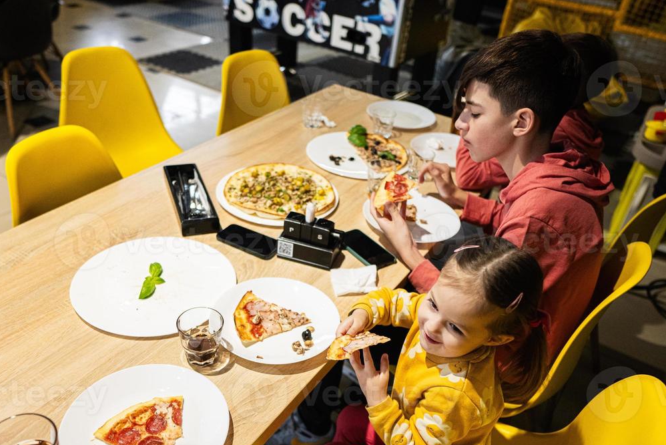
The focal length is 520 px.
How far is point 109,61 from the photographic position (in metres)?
2.30

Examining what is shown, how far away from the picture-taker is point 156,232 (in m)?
1.54

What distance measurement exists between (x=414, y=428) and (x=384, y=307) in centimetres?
31

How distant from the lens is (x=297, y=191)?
1.79m

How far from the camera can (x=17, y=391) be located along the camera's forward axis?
40.1 inches

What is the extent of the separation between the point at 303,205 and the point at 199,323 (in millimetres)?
655

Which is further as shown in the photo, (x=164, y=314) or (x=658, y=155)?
(x=658, y=155)

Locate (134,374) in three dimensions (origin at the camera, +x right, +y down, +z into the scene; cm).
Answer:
(-42, 32, 106)

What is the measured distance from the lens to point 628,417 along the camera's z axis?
1.05 m

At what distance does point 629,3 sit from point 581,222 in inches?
176

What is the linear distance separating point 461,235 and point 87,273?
1267 millimetres

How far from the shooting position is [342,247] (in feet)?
5.19

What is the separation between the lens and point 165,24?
635cm

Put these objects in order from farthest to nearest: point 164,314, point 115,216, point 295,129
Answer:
point 295,129 > point 115,216 > point 164,314

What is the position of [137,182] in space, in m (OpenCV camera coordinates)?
(-0.68, -0.14, 1.78)

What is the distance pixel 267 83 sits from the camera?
267cm

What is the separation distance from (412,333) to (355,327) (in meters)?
0.15

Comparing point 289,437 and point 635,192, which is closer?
point 289,437

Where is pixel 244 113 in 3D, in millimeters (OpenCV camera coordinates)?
(-449, -546, 2650)

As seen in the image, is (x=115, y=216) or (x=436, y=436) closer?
(x=436, y=436)

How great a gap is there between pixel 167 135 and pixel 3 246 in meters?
1.25

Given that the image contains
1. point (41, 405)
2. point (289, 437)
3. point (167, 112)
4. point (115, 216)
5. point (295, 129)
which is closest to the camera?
point (41, 405)

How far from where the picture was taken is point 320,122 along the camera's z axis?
2.33m
